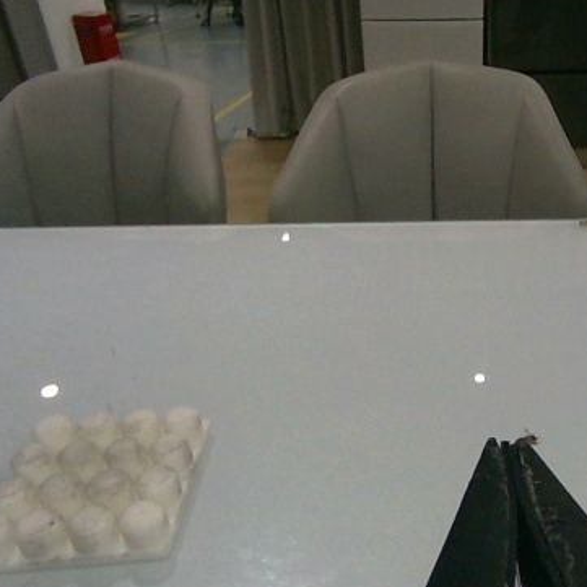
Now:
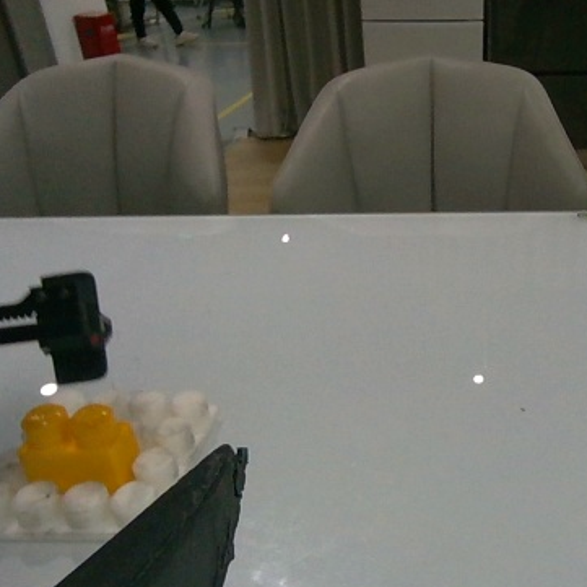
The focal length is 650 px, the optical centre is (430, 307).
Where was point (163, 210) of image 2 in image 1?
[161, 218]
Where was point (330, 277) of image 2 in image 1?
[330, 289]
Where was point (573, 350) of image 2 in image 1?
[576, 366]
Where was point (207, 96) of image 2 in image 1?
[205, 102]
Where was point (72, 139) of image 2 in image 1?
[69, 146]
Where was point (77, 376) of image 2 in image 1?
moved
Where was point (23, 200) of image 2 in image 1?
[20, 208]
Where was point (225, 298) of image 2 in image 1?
[223, 312]
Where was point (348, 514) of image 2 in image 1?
[348, 542]
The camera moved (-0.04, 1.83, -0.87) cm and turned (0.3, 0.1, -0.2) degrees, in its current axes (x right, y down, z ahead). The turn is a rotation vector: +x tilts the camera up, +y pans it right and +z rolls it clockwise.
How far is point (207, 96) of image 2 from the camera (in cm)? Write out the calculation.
Same point in image 1: (205, 102)
Lens distortion: small
Corrected for the turn = (205, 102) rotated by (-0.3, -0.1, 0.2) degrees = (205, 105)
Shift in y = 105 - 96 = 9 px, too small to triangulate
Estimated depth ~ 105.2 cm
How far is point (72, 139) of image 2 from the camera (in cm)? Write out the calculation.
Same point in image 1: (69, 146)
Lens distortion: small
Corrected for the turn = (69, 146) rotated by (-0.3, -0.1, 0.2) degrees = (69, 148)
Shift in y = 148 - 139 = 9 px, too small to triangulate
Estimated depth ~ 108.1 cm
